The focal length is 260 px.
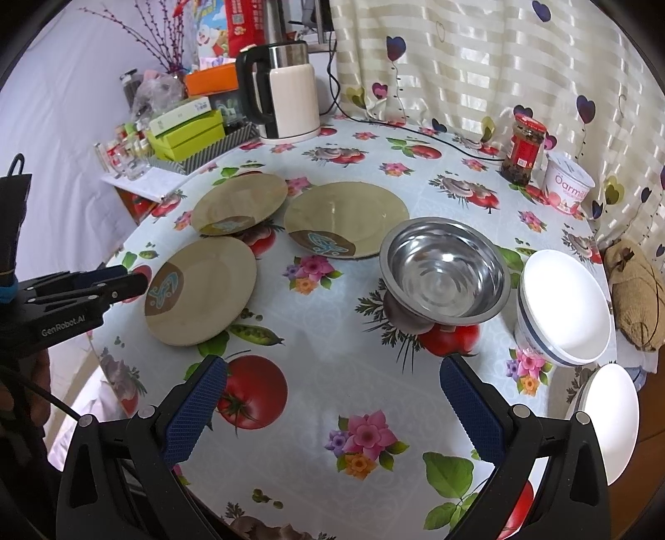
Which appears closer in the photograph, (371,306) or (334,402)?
(334,402)

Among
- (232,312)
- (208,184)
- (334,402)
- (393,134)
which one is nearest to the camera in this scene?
(334,402)

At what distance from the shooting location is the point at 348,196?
332mm

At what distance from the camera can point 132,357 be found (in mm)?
217

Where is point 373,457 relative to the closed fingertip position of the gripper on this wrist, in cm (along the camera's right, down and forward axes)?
(3.0, 9.5, 3.0)

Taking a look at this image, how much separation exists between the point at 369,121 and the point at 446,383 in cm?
65.5

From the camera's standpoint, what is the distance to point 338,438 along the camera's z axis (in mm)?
171

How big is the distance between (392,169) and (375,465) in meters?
0.41

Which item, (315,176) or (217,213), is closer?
(217,213)

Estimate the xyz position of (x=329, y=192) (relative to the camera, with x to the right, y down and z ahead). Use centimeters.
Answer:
(-0.3, -12.3, 33.4)

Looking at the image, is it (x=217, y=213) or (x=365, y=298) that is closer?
(x=365, y=298)

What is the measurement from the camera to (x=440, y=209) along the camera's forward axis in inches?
12.70

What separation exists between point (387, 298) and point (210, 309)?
0.18 metres

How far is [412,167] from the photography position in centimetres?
39.7

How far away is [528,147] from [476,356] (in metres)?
0.39

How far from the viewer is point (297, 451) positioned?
0.17 m

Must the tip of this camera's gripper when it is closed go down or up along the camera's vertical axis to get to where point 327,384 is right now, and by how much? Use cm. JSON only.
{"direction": "down", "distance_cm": 4.7}

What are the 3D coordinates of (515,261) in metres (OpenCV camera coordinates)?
(0.230, -0.026, 0.258)

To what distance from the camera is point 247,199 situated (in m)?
0.35

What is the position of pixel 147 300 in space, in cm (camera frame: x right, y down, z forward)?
(-21.9, 2.1, 24.8)

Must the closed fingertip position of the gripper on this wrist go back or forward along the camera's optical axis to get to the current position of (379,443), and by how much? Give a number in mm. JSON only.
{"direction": "forward", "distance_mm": 36}

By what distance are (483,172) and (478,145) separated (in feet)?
0.49

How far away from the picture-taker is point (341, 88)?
20.03 inches

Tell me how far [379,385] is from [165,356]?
0.704 ft

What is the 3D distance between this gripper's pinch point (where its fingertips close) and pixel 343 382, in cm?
8.3

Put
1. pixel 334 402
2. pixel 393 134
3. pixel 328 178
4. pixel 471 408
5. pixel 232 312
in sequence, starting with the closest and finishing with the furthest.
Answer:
pixel 471 408
pixel 334 402
pixel 232 312
pixel 328 178
pixel 393 134

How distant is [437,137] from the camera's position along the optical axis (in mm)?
495
